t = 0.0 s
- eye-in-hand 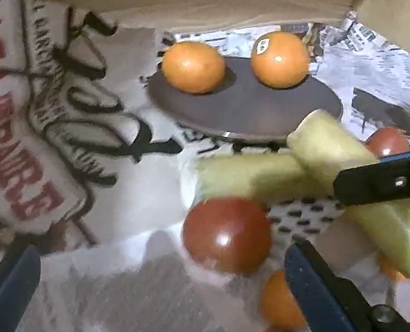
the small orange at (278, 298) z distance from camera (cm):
16
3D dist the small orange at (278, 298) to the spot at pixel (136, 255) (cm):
9
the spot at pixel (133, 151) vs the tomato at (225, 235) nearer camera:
tomato at (225, 235)
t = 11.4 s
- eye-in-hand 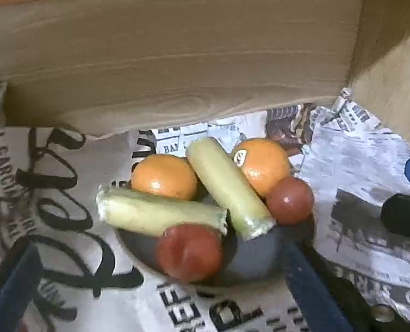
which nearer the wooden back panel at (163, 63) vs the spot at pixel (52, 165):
spot at pixel (52, 165)
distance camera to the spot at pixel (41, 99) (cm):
34
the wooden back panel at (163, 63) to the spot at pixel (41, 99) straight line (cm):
15
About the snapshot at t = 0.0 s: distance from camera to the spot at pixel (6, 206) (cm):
21
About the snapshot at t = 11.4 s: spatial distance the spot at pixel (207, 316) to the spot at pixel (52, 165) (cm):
20
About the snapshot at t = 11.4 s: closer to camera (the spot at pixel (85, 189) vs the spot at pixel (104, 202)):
spot at pixel (104, 202)
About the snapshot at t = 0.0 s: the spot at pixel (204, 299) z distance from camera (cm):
18
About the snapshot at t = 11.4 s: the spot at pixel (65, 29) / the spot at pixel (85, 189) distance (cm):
17
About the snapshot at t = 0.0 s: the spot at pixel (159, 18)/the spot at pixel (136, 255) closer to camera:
spot at pixel (136, 255)
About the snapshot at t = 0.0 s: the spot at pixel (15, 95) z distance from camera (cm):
25
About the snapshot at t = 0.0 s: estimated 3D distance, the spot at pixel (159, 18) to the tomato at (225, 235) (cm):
32
